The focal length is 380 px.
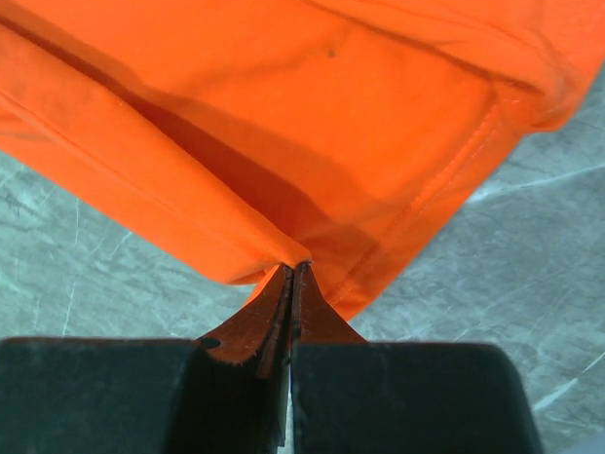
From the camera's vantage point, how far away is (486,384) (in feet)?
0.102

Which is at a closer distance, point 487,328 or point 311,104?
point 311,104

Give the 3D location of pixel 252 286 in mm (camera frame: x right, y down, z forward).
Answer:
(-29, 35, 226)

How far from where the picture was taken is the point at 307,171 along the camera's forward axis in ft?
0.600

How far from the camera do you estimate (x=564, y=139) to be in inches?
6.18

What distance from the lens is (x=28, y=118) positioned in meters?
0.177

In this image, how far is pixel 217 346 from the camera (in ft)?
0.240

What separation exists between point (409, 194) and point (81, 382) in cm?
16.3

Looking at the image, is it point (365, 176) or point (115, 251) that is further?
point (115, 251)

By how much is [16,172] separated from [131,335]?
125mm

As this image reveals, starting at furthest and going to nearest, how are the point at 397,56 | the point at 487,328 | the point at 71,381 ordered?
the point at 487,328 > the point at 397,56 > the point at 71,381

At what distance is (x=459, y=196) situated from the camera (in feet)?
0.573

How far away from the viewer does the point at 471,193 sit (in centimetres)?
17.4

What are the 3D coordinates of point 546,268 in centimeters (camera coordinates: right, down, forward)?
(11.9, 2.0, 18.3)

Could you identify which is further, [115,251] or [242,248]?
[115,251]

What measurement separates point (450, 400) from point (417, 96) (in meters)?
0.153

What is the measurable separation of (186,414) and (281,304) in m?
0.068

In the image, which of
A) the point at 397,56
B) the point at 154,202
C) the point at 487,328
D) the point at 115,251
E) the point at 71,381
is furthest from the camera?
the point at 115,251

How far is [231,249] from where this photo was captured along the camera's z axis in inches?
6.86

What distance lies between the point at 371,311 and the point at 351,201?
7.0cm

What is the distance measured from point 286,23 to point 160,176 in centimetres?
8.6

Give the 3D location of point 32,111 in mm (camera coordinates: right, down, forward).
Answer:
(-124, -53, 175)

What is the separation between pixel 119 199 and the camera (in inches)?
7.41
